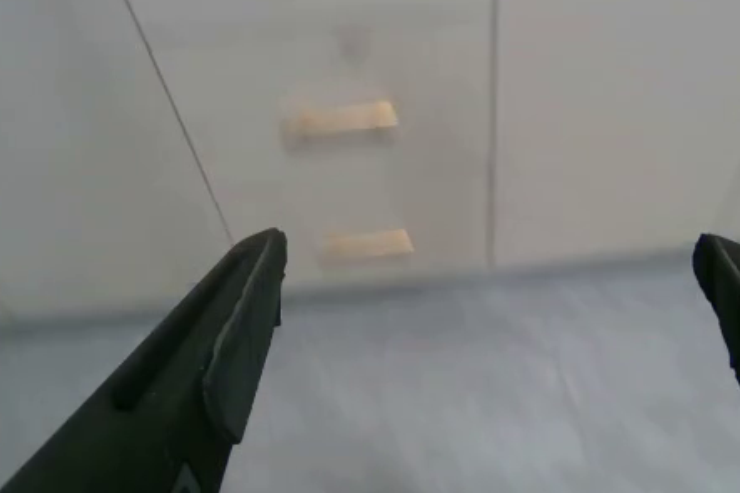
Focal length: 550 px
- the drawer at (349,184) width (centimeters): 39.4
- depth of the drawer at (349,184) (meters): 0.802
